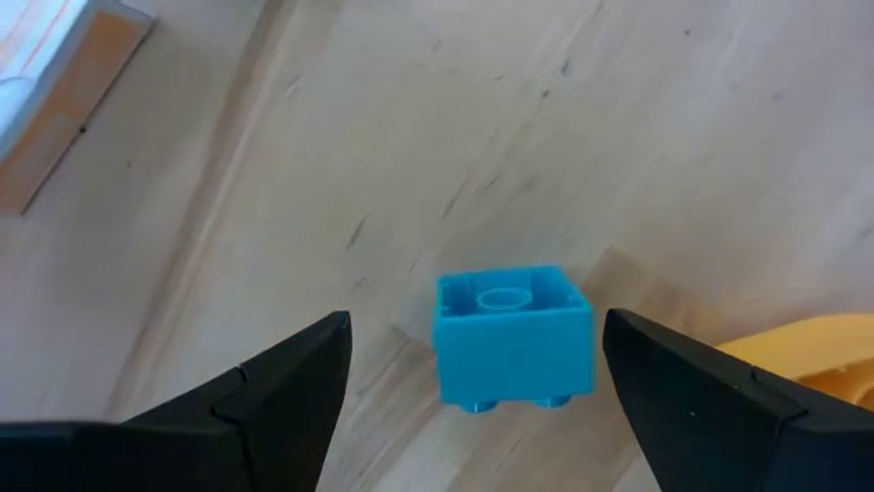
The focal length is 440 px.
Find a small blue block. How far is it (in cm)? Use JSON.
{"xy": [515, 335], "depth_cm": 8.7}
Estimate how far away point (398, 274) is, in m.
0.12
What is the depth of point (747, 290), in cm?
11.8
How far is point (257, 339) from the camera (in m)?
0.12
